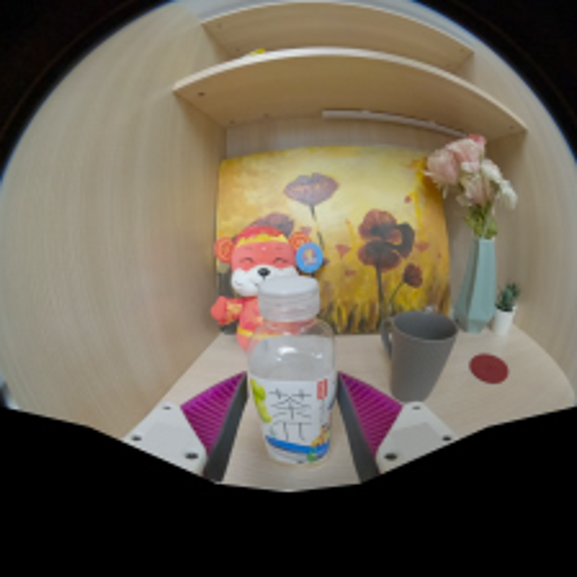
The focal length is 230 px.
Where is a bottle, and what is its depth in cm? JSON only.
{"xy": [292, 354], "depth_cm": 13.4}
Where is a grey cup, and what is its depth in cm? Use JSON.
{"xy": [418, 346], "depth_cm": 20.2}
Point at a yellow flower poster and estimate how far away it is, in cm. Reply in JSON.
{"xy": [377, 220], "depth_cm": 40.7}
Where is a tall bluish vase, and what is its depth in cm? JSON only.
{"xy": [475, 302], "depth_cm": 33.8}
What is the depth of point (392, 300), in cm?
41.1
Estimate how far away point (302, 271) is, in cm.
39.9
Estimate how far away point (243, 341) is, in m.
0.359
